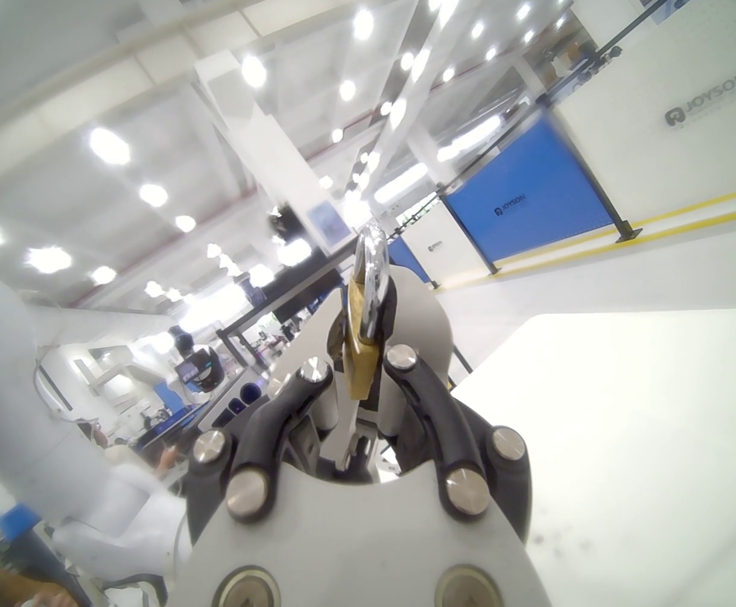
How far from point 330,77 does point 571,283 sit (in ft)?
10.178

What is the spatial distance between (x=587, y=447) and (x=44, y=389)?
16.259 feet

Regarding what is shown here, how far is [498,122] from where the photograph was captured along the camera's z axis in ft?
16.202

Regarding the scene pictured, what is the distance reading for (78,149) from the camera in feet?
6.916

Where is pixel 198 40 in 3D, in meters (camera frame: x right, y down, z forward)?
(-1.191, -1.843, 1.840)

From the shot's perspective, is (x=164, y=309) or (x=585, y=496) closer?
(x=585, y=496)

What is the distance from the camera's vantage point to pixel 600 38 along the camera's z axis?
10.604 feet

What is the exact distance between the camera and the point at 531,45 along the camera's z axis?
409.9 cm

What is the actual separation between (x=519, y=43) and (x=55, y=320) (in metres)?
7.541

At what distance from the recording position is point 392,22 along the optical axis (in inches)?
108.00

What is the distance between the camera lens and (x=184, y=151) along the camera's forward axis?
2803 mm

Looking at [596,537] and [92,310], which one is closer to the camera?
[596,537]

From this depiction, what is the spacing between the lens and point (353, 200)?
5.236m

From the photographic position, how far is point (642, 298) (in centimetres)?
139.6

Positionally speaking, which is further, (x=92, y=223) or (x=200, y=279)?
(x=200, y=279)

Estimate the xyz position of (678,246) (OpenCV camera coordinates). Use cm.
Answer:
(167.8, -30.6, 145.9)

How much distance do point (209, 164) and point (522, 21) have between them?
15.318 feet
